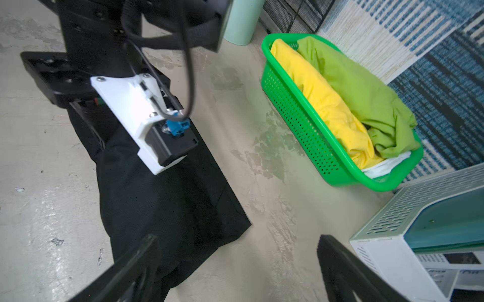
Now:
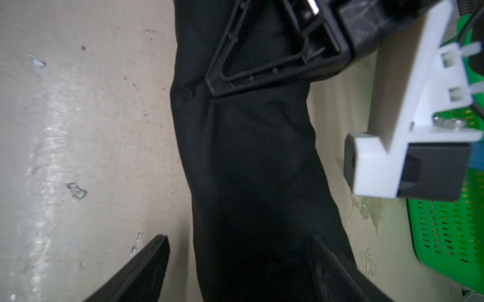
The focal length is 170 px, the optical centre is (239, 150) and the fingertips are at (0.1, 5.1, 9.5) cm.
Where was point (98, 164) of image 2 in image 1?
[66, 223]
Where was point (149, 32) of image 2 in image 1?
[77, 145]
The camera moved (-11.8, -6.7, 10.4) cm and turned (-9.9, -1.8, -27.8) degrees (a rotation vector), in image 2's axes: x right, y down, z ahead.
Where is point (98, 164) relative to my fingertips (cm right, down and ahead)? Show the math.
Match in image 1: (66, 223)
Lens distortion: small, but non-square pixels can throw off triangulation
Depth by eye ≈ 11.4 cm
Right of the camera = (x − centre x) × depth / focal length = (98 − 239) × 11.4 / 170 = -9.5 cm
Down from the camera = (y − centre y) × depth / focal length = (164 − 150) × 11.4 / 170 = 0.9 cm
Offset = (right, down, depth) − fingertips = (-9.5, 0.9, 11.4) − (0.1, 5.1, 9.5) = (-9.6, -4.2, 1.9) cm
Between the fingers? no
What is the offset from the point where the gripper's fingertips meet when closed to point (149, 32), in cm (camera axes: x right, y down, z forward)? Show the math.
Match in image 1: (77, 145)
Lens distortion: small
With the camera's turn undone = (77, 145) rotated by (9.9, 1.8, 27.8) degrees = (106, 40)
Parallax in x = 106 − 149 = -43 px
Pixels from centre = 106 − 239 = -133 px
Depth = (focal length × move right − pixels from centre × move ahead) / parallax = (170 × (-11.8) − (-133) × 10.4) / (-43) = (-2006 − (-1383.2)) / (-43) = -622.8 / (-43) = 14.5 cm
Right of the camera ≈ -7.7 cm
Down from the camera ≈ -9.4 cm
Offset = (right, down, depth) − fingertips = (-7.7, -9.4, 14.5) − (0.1, 5.1, 9.5) = (-7.8, -14.5, 5.0) cm
Between the fingers? no
